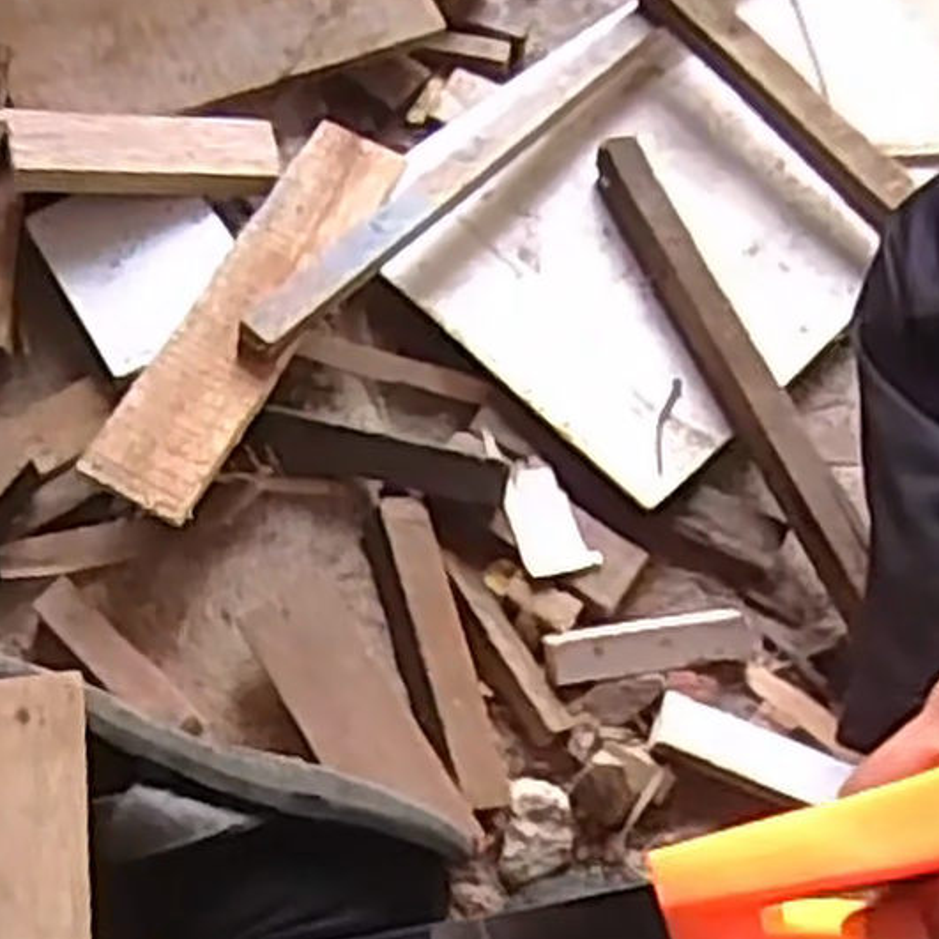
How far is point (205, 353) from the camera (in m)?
0.776
